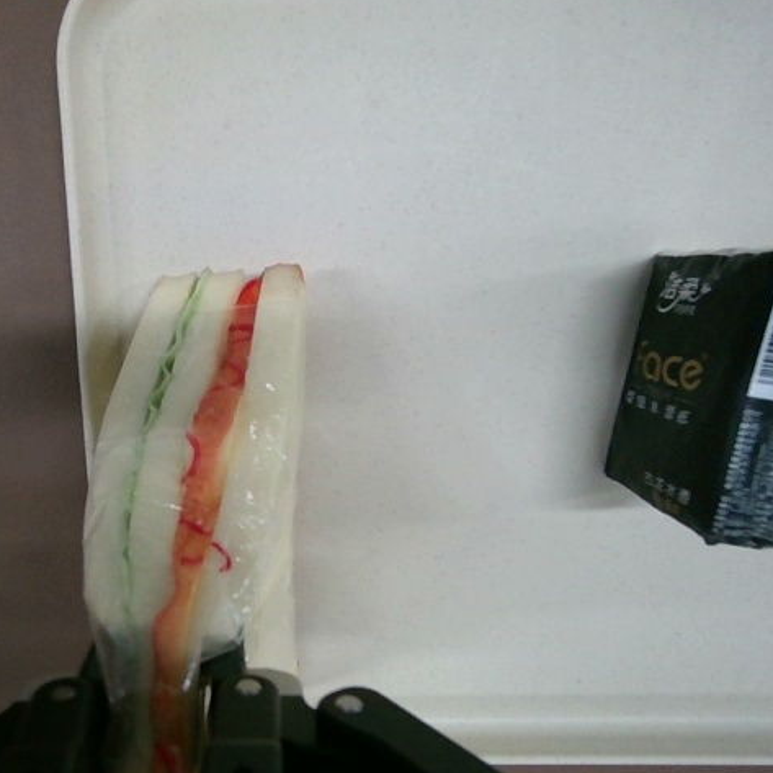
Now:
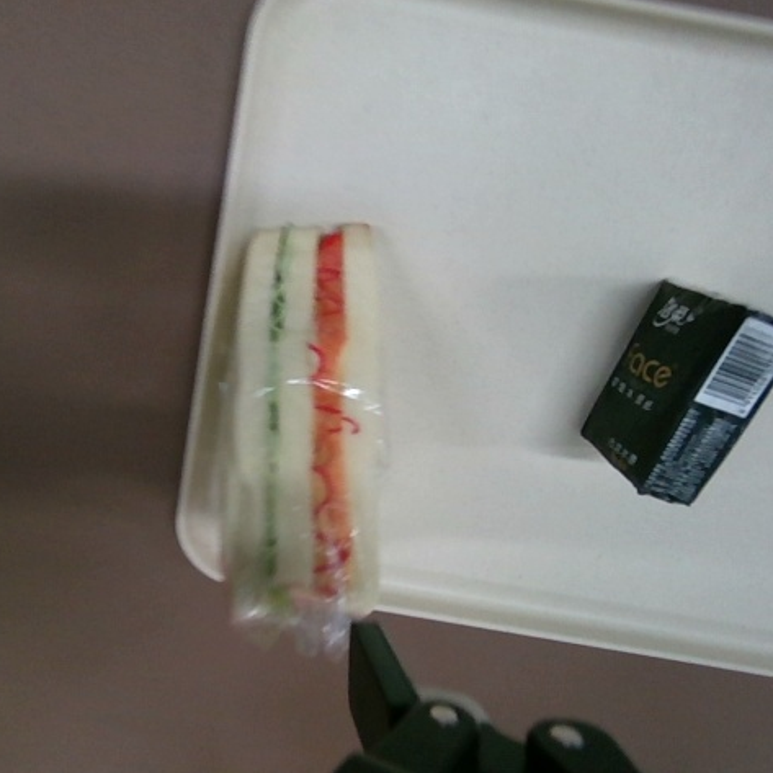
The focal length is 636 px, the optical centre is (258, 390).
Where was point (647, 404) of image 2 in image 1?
[682, 416]
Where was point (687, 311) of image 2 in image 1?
[698, 282]
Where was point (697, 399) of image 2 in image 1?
[751, 394]
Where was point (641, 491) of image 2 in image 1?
[710, 539]
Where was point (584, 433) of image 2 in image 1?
[609, 473]
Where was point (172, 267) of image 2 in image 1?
[35, 365]
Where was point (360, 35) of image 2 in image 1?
[196, 39]
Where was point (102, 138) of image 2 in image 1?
out of view
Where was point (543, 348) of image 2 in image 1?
[525, 373]
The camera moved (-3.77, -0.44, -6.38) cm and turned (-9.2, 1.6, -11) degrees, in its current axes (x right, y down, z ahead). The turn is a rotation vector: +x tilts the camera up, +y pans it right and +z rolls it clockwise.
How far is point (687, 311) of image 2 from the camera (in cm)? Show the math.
In image 1: (698, 282)
Lens distortion: small
With the camera's turn undone = (698, 282) rotated by (9.2, -1.6, 11) degrees = (707, 264)
Shift in y = 264 - 311 = -47 px
Pixels from centre = 264 - 390 = -126 px
Depth = (focal length × move down - pixels from centre × move ahead) / shift = (636 × (-0.44) - (-126) × (-6.38)) / (-47) = (-279.84 - 803.88) / (-47) = -1083.72 / (-47) = 23.1 cm
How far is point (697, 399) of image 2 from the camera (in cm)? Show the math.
In image 1: (751, 394)
Lens distortion: small
With the camera's turn undone = (751, 394) rotated by (9.2, -1.6, 11) degrees = (723, 384)
Shift in x = 723 - 697 = 26 px
Pixels from centre = 723 - 258 = 465 px
Depth = (focal length × move right - pixels from centre × move ahead) / shift = (636 × (-3.77) - 465 × (-6.38)) / 26 = (-2397.72 - (-2966.7)) / 26 = 568.98 / 26 = 21.9 cm
